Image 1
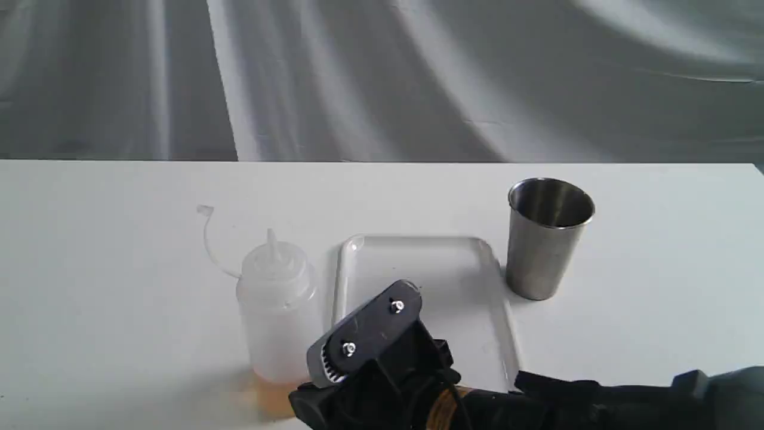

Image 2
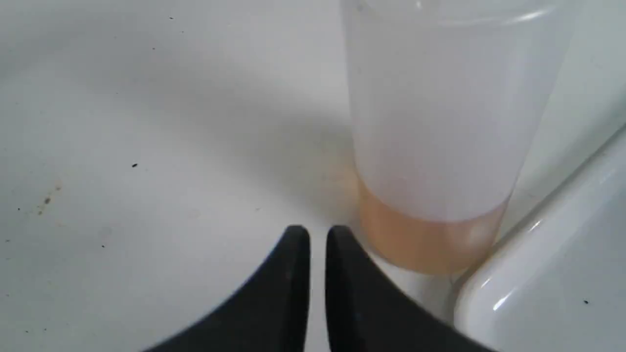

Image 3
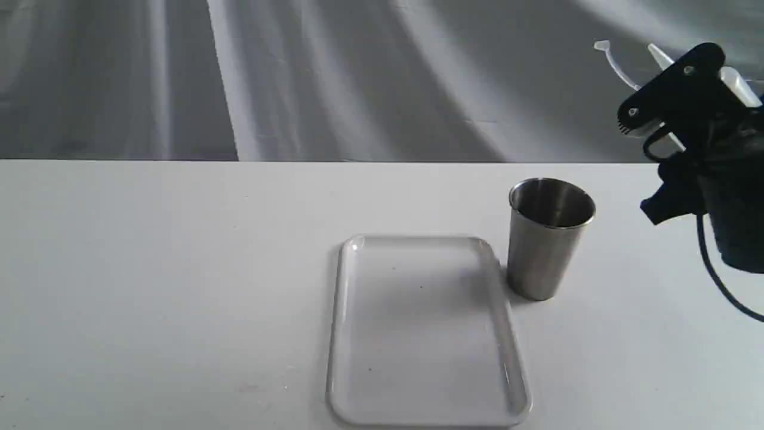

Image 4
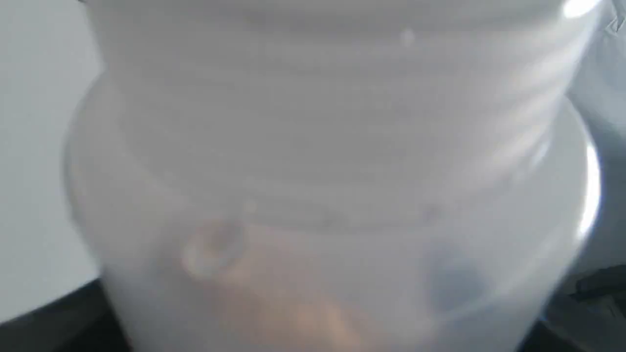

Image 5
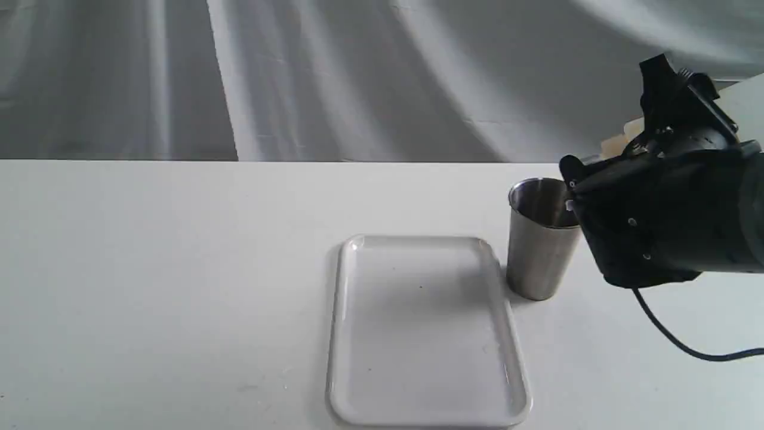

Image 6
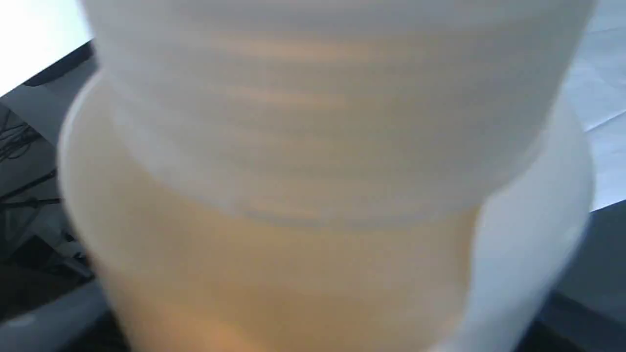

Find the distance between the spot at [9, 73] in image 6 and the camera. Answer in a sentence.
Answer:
The spot at [9, 73] in image 6 sits about 37.4 centimetres away.
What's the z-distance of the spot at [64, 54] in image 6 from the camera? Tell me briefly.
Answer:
Somewhere near 42.0 centimetres.
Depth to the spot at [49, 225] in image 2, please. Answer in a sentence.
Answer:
Its depth is about 25.7 centimetres.
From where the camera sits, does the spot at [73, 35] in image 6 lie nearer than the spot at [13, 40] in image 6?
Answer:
No.
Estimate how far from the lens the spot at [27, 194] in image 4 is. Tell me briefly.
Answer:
28.1 centimetres.
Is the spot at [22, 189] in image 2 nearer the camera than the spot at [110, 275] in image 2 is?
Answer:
No.
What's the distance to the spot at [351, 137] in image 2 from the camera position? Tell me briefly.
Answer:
28.0 centimetres.
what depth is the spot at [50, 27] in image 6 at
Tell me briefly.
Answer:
37.4 centimetres.
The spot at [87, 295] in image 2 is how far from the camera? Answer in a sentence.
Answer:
I'd say 22.9 centimetres.
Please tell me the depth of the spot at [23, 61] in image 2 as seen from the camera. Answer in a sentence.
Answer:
That's 35.6 centimetres.
